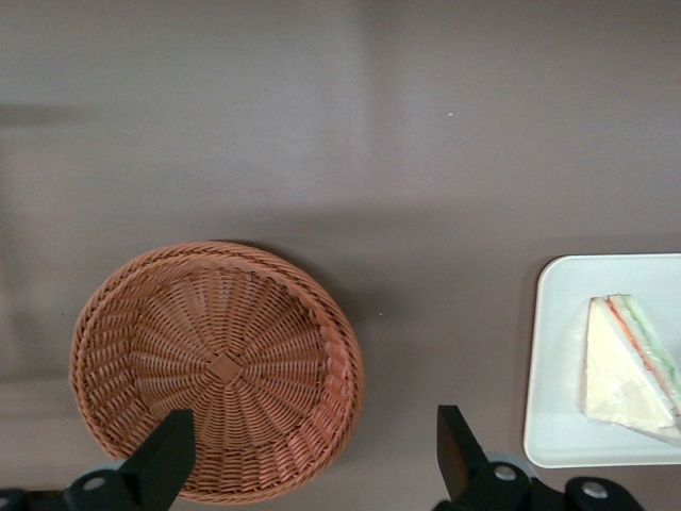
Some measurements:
Query: How far in front of the tool tip does the sandwich at (628, 362) sit along the gripper's pointing direction, ignoring sideways offset, in centimetres? Digits only.
Result: 24.3
Query: Is 21 centimetres more than the distance from the fingertips to the basket at (213, 362)? True or false?
Result: false
Query: If the hand keeps moving straight where it points, how far until the fingertips are level with the tray at (559, 362), in centimetres? Digits only.
Result: 29.9
Query: left or right for the tray at (559, 362)
Result: right
